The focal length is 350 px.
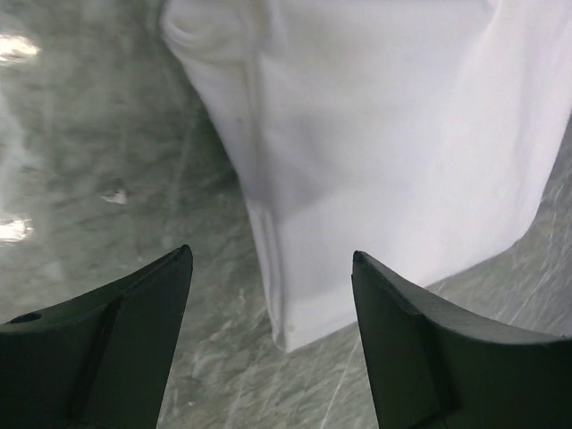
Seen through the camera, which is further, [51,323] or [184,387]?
[184,387]

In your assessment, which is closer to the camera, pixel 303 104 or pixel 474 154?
pixel 303 104

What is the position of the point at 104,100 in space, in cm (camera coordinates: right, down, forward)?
(-7.7, -5.0, 14.8)

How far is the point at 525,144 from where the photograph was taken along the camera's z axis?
0.24 m

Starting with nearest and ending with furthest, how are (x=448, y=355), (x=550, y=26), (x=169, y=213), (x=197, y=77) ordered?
(x=448, y=355) → (x=197, y=77) → (x=169, y=213) → (x=550, y=26)

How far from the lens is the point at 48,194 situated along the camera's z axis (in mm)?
152

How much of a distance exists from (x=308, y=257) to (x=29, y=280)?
0.14m

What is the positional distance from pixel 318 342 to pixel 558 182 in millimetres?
306

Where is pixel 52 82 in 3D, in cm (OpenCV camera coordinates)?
(-9.2, -5.3, 13.8)

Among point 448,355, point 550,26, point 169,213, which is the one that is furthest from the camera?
point 550,26

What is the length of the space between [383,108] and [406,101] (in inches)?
0.63

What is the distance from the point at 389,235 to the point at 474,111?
0.09 metres

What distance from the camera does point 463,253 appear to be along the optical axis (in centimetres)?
25.6

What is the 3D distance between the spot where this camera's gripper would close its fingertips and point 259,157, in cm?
5.1

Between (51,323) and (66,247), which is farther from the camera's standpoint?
(66,247)

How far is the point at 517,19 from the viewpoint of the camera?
0.631 feet

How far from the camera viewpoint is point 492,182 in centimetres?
24.1

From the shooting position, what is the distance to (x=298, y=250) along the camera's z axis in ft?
0.62

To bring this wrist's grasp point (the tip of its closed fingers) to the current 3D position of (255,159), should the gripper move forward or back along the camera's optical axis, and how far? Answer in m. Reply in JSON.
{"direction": "forward", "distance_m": 0.022}

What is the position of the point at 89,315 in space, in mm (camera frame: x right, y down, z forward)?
(-43, 22, 77)

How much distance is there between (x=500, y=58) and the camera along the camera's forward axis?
0.657 feet

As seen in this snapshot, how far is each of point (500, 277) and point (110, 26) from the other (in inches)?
16.59

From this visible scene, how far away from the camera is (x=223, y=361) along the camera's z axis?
0.786 ft

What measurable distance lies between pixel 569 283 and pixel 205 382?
53.3 centimetres

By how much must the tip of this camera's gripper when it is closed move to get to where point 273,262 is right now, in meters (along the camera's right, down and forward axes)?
(0.000, 0.007, 0.043)

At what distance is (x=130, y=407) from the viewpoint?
9.3 centimetres

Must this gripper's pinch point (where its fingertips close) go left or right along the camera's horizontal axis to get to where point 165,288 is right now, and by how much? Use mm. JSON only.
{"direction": "left", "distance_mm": 34}
